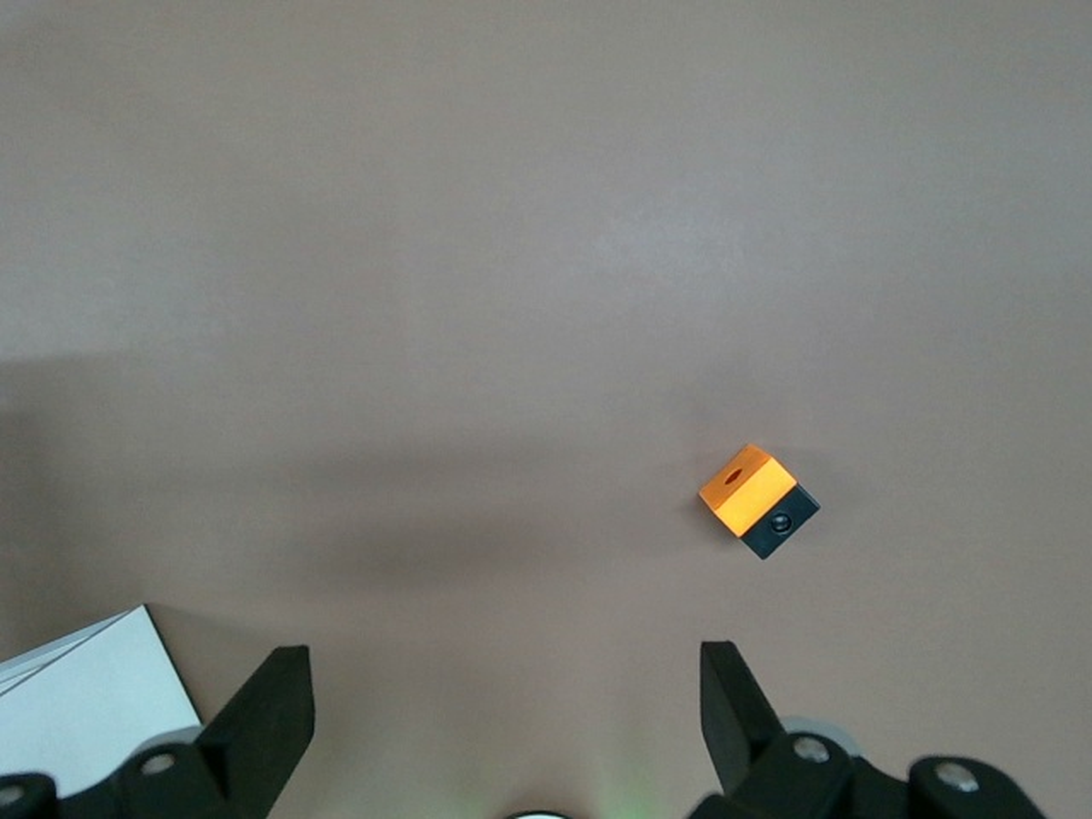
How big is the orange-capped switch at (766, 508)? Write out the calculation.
True size ≈ 8.4 cm
Edges: (725, 467), (791, 532)
Size in the image = sqrt((791 - 725)^2 + (532 - 467)^2) = 93 px
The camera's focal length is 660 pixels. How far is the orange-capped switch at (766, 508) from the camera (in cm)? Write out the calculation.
Distance from the camera = focal length * true size / size in the image = 660 * 8.4 / 93 = 59.6 cm
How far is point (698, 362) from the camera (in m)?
0.645
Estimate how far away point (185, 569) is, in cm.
68.2
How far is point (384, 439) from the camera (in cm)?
66.1
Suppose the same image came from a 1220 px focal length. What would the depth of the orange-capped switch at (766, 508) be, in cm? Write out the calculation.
Distance from the camera = focal length * true size / size in the image = 1220 * 8.4 / 93 = 110.2 cm
